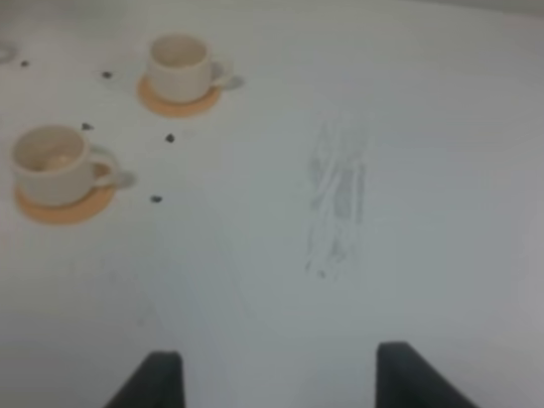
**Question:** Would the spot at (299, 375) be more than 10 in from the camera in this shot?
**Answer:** Yep.

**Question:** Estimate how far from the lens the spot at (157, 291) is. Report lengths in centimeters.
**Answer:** About 41.4 cm.

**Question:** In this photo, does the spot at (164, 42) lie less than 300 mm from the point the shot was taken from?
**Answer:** Nope.

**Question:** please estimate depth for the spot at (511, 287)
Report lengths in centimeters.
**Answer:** About 43.9 cm.

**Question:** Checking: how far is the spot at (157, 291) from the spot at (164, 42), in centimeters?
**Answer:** About 23.6 cm.

